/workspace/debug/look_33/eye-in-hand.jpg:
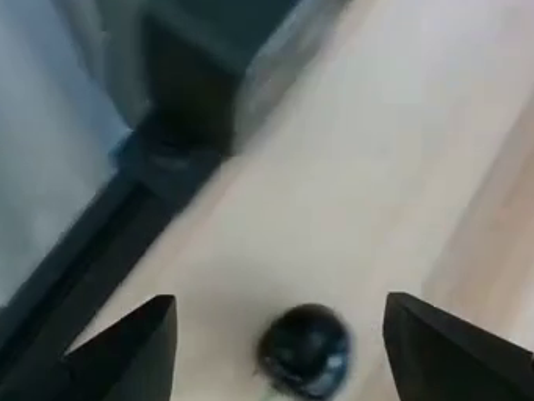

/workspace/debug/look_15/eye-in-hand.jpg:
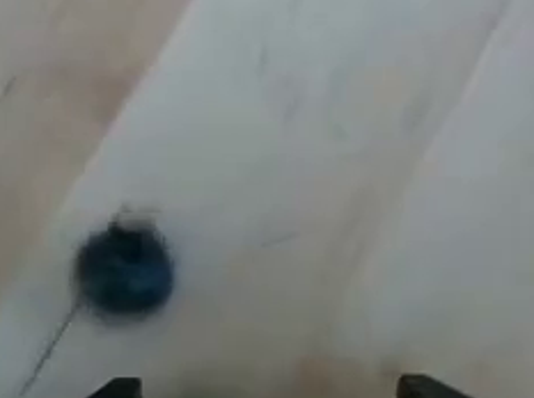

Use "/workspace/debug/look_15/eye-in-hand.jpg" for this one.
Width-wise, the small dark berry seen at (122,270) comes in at 0.015 meters.
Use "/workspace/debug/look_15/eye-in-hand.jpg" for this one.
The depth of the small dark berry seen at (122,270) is 0.108 meters.
